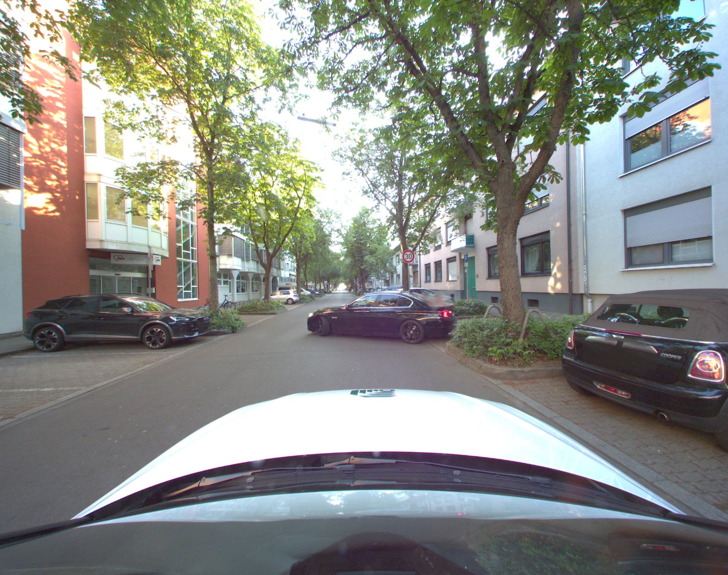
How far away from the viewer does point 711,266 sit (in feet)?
21.9

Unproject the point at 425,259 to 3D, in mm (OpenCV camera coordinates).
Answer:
(6151, -2882, 29442)

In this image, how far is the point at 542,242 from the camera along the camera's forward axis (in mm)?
12421

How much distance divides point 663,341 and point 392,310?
5.52m

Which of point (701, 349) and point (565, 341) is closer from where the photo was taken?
point (701, 349)

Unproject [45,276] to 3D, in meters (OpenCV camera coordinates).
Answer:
(-12.07, -0.34, 10.16)

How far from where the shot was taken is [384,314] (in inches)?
305

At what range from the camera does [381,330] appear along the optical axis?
25.9 ft

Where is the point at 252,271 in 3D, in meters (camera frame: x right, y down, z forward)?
(-12.54, -1.54, 29.36)

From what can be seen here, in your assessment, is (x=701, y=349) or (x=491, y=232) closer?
(x=701, y=349)

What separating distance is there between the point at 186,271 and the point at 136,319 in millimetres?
16879

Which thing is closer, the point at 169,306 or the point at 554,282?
the point at 169,306

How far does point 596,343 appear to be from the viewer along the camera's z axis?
10.7ft

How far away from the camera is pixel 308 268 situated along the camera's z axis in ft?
137

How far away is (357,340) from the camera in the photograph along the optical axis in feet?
25.9

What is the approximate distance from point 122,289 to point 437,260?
2336 centimetres

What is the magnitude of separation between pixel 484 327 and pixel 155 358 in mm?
7691

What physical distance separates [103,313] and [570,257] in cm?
1565

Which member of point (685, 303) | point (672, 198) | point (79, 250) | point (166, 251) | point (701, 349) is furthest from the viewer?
point (166, 251)

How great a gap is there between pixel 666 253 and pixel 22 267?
66.1 feet

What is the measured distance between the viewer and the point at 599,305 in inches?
142

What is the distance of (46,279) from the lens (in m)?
10.2

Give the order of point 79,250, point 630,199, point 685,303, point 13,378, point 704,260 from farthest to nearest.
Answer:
1. point 79,250
2. point 630,199
3. point 704,260
4. point 13,378
5. point 685,303
